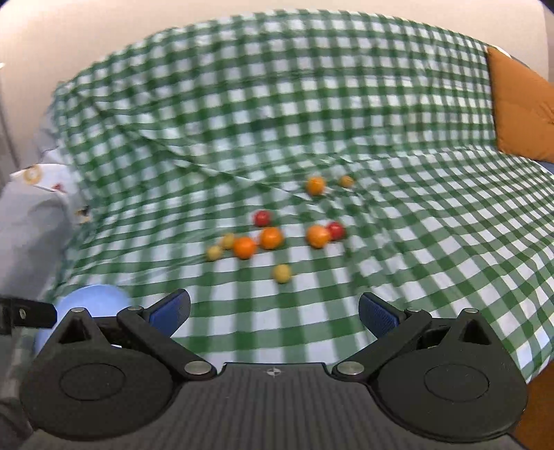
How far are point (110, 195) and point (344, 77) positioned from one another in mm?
696

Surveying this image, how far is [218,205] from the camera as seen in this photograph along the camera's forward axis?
1.774 feet

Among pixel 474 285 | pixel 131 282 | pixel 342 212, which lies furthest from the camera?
pixel 342 212

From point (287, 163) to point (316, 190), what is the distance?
0.450ft

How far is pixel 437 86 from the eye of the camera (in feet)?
1.926

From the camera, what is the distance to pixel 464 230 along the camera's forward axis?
39.5 cm

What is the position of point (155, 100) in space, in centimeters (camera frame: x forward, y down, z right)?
(54.0, -32.7, -29.9)

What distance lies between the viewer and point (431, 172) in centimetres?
56.4

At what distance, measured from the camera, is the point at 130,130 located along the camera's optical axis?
54.0 cm

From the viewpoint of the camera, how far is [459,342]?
0.058 metres

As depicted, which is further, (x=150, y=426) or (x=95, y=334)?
(x=95, y=334)

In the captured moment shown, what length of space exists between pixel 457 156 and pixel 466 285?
1.588 ft

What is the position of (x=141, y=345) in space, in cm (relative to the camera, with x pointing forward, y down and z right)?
(6.7, 3.5, -4.1)

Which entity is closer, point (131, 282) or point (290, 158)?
point (131, 282)

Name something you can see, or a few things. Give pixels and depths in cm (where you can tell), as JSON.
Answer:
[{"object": "rust-orange cushion", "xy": [518, 114]}, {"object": "fruits", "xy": [270, 238], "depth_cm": 41.8}]

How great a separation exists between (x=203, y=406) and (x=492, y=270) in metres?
0.449

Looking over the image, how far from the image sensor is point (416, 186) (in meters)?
0.526

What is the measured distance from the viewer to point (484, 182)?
513 millimetres
